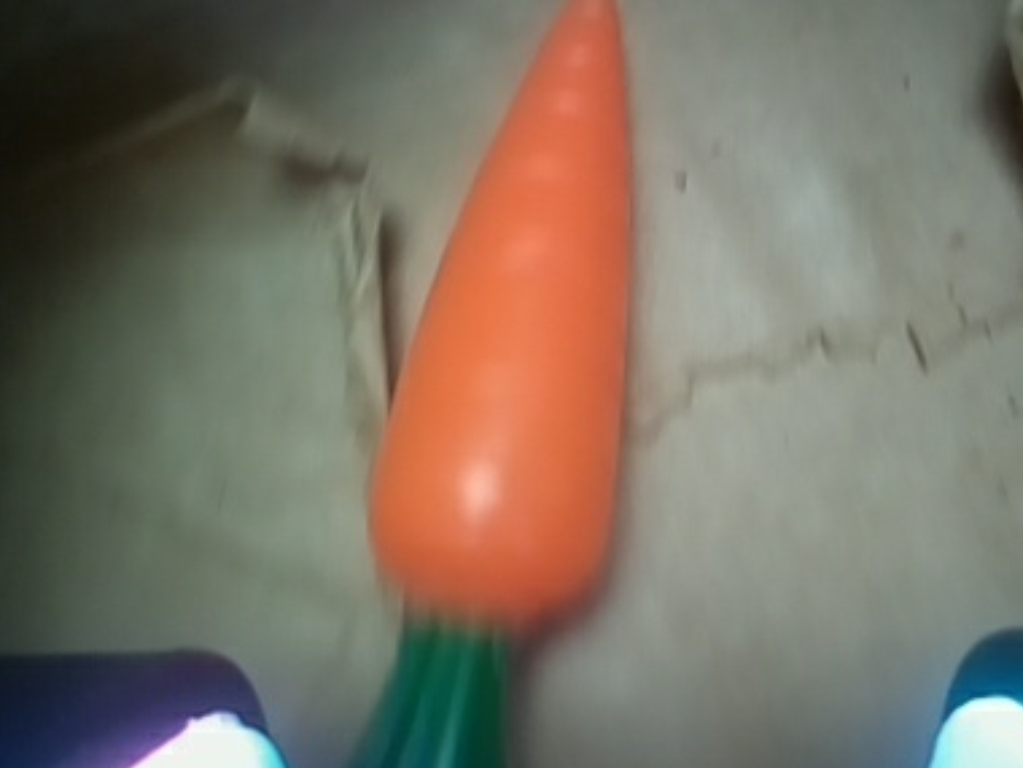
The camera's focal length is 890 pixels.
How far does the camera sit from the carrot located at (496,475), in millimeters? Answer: approx. 100 millimeters
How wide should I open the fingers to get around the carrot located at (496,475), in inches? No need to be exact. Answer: approx. 1 inch
